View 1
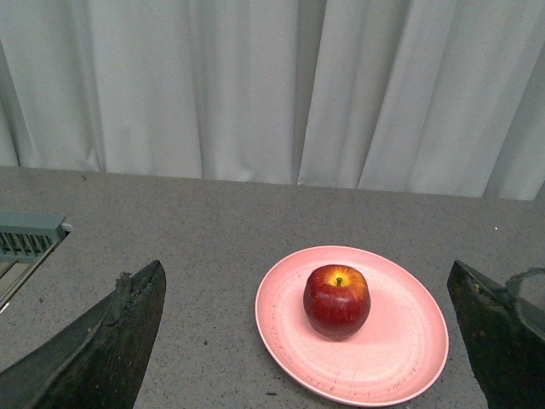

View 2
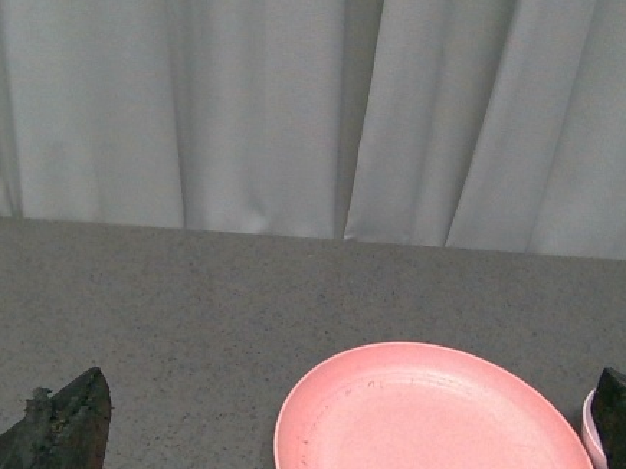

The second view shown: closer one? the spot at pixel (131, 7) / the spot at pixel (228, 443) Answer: the spot at pixel (228, 443)
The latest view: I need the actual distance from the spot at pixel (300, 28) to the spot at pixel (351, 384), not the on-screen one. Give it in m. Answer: Around 0.360m.
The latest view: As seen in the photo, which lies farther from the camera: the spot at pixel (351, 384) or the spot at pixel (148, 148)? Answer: The spot at pixel (148, 148), by depth.
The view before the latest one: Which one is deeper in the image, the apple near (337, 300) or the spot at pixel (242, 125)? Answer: The spot at pixel (242, 125) is further away.
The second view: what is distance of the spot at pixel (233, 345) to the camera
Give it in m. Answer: About 0.531m.
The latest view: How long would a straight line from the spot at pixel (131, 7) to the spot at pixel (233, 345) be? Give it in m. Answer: approx 0.359m
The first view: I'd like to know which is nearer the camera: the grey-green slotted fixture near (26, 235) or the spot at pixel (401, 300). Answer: That's the spot at pixel (401, 300).
